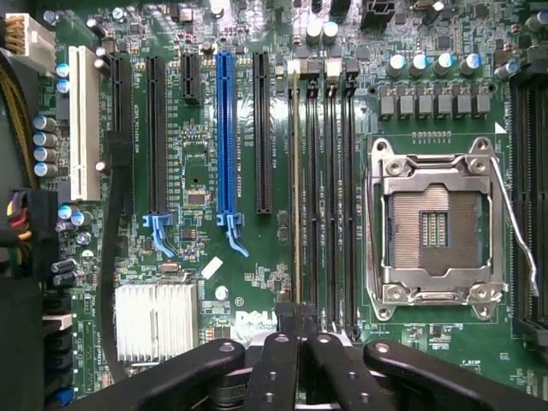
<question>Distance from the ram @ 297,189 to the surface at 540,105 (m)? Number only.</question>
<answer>0.14</answer>
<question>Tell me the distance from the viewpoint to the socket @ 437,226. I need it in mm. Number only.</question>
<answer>190</answer>
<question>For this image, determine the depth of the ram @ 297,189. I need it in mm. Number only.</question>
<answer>188</answer>
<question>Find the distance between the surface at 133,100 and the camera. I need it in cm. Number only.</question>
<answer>20</answer>
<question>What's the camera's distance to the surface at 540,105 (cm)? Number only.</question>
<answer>18</answer>
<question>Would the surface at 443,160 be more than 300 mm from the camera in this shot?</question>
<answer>nope</answer>
